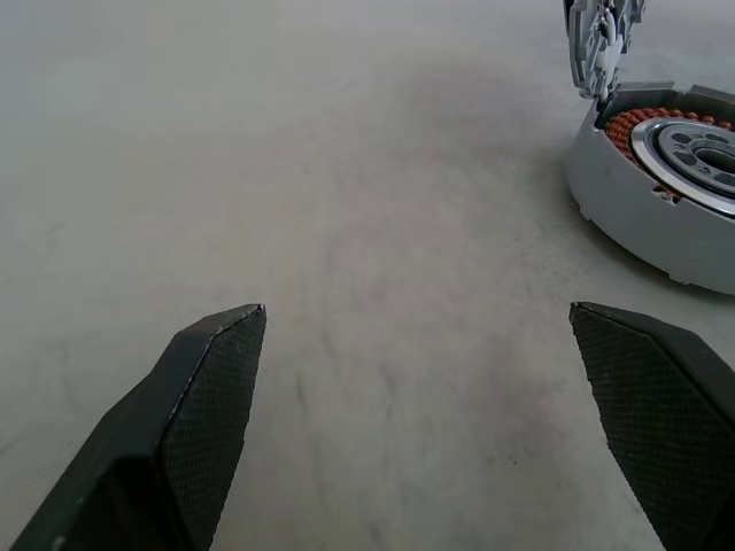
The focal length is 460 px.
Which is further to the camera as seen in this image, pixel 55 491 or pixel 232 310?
pixel 232 310

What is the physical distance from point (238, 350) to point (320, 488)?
3.1cm

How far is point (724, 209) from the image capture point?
0.117 metres

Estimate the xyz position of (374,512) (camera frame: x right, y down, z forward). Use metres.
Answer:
(0.001, 0.045, 0.085)

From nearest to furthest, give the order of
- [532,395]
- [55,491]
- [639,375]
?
1. [55,491]
2. [639,375]
3. [532,395]

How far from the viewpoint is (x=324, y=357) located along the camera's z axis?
10.7 centimetres

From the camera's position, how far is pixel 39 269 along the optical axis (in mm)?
117

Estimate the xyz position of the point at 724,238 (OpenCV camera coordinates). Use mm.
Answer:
(93, -11, 116)

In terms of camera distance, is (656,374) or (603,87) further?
(603,87)

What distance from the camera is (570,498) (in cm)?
8.8

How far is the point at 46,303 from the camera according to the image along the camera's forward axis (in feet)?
0.363

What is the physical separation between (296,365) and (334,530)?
0.118 ft

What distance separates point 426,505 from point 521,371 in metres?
0.041

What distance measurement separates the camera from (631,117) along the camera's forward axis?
0.150 meters

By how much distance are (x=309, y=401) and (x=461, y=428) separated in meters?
0.034

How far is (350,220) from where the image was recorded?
139mm

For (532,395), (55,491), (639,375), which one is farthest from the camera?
(532,395)

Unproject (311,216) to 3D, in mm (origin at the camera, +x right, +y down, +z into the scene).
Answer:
(-17, -19, 139)

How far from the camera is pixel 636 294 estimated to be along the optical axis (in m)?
0.128

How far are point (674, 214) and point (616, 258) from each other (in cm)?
2.3

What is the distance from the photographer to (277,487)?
8.4 cm

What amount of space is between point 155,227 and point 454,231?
89 millimetres

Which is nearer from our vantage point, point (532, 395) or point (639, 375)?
point (639, 375)
